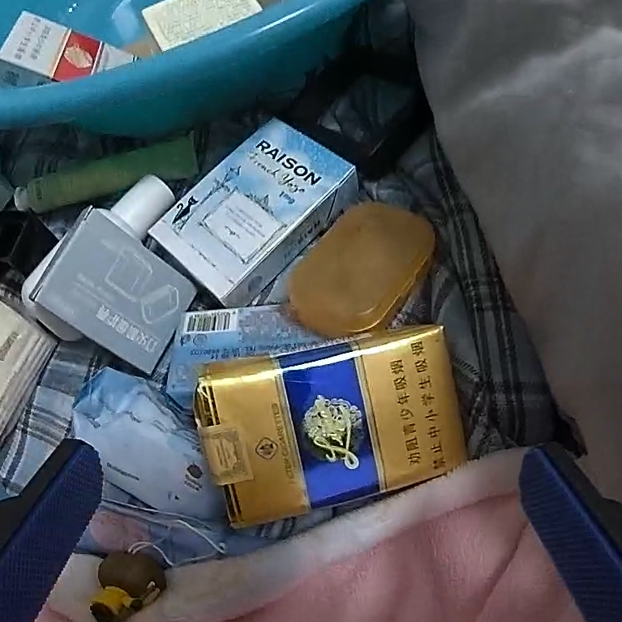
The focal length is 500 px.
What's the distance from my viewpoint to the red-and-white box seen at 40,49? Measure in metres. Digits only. 0.22
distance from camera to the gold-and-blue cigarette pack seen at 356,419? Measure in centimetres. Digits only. 16
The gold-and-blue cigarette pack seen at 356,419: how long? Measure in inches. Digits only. 3
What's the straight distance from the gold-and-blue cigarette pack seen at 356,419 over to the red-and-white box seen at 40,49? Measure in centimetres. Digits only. 25
